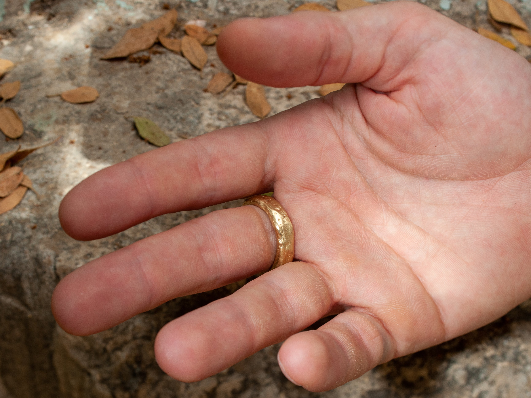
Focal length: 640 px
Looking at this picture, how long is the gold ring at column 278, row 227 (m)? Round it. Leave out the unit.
0.02
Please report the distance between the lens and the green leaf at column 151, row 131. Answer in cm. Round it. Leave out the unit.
24
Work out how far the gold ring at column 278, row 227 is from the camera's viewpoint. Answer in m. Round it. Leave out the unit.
0.19
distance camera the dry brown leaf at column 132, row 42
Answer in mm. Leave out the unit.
261
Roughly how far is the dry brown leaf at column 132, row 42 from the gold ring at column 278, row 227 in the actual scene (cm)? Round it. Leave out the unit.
12
